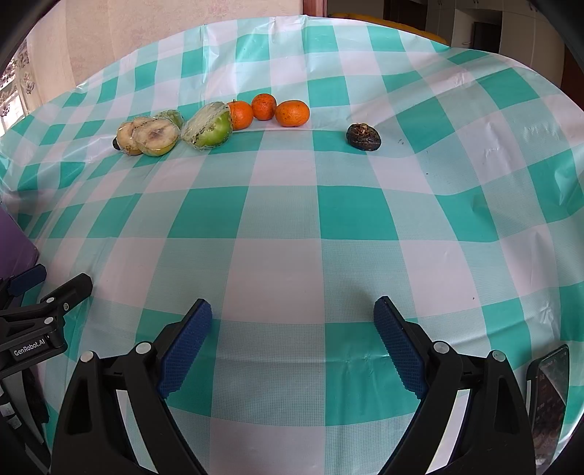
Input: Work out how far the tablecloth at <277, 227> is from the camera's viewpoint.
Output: The tablecloth at <277, 227> sits about 157mm away.
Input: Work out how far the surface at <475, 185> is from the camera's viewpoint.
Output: The surface at <475, 185> sits about 161mm away.
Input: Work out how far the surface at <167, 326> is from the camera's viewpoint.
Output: The surface at <167, 326> sits about 81mm away.
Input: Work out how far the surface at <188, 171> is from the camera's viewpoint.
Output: The surface at <188, 171> sits about 206mm away.
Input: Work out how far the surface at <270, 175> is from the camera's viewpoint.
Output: The surface at <270, 175> sits about 194mm away.
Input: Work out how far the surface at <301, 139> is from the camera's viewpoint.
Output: The surface at <301, 139> sits about 235mm away.
